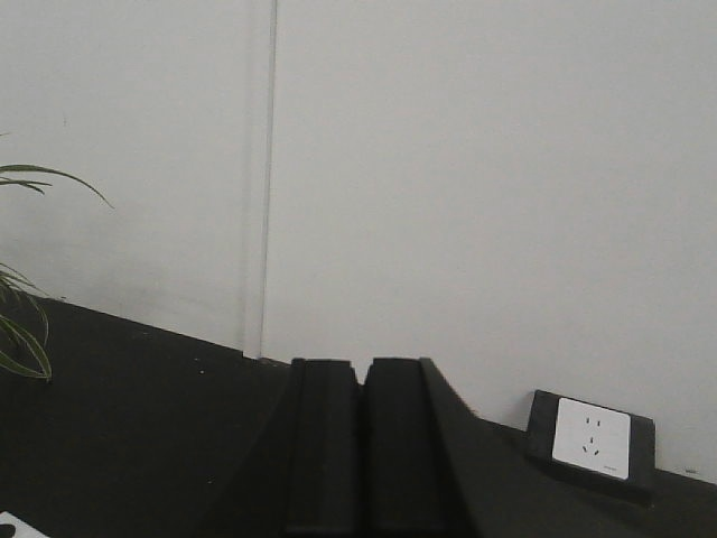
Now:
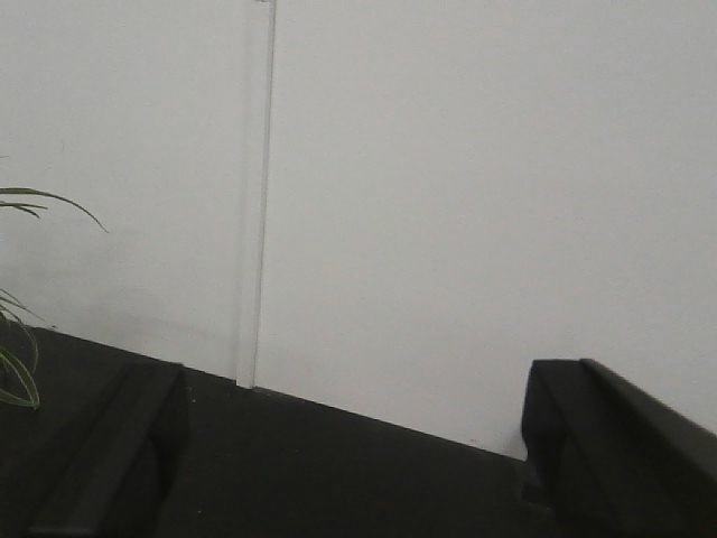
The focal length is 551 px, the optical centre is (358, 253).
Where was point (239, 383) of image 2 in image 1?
[246, 354]
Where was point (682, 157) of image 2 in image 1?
[693, 135]
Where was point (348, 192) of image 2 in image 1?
[353, 167]
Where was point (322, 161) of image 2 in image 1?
[326, 136]
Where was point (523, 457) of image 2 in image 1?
[523, 428]
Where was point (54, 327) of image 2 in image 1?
[63, 298]
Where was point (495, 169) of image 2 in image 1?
[502, 146]
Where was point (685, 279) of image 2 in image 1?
[690, 258]
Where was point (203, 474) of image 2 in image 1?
[213, 446]
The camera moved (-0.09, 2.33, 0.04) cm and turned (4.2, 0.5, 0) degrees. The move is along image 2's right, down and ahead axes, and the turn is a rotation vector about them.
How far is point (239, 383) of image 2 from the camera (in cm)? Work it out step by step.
Same point in image 1: (246, 354)
Lens distortion: small
Without the rotation = (246, 354) rotated by (-4.2, -0.5, 0) degrees = (239, 397)
Disparity in y = 397 - 383 = 14 px
Pixels from centre = 397 - 253 = 144 px
Depth = (focal length · move down - pixels from centre · move ahead) / disparity = (551 · 2.33 - 144 · 0.04) / 14 = (1283.83 - 5.76) / 14 = 1278.07 / 14 = 91.3 cm
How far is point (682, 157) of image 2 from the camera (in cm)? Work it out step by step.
Same point in image 1: (693, 135)
Lens distortion: small
Without the rotation = (693, 135) rotated by (-4.2, -0.5, 0) degrees = (682, 177)
Disparity in y = 177 - 157 = 20 px
Pixels from centre = 177 - 253 = -76 px
Depth = (focal length · move down - pixels from centre · move ahead) / disparity = (551 · 2.33 - (-76) · 0.04) / 20 = (1283.83 - (-3.04)) / 20 = 1286.87 / 20 = 64.3 cm
